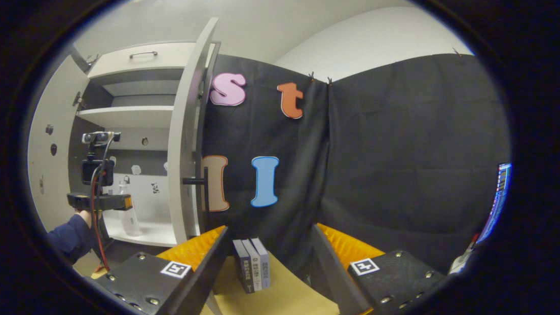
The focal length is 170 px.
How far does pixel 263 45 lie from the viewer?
1.925 meters

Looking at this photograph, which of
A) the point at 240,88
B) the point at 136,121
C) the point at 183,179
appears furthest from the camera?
the point at 240,88

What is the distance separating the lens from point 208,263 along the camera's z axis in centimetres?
7.9

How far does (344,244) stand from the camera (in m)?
0.104

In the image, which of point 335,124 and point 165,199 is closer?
point 165,199

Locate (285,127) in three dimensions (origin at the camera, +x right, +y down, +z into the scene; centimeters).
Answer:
(3.4, -20.0, 94.4)

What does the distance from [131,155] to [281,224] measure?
35.35 inches

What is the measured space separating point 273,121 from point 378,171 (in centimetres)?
66.3

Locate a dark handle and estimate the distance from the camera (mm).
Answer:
(193,180), 200 mm

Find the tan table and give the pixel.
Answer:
(269,303)

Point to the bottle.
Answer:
(129, 216)

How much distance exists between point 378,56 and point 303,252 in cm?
184.1

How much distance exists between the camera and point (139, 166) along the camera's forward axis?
49.2 cm

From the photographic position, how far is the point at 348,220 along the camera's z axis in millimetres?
826

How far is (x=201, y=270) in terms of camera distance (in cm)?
6.6

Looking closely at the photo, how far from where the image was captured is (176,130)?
0.168 m

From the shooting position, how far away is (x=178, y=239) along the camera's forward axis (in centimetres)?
15.8

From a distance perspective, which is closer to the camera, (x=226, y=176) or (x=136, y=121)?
(x=136, y=121)

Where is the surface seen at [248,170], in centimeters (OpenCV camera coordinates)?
(-16.5, 7.5, 82.8)

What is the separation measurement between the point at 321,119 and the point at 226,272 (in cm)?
119.7
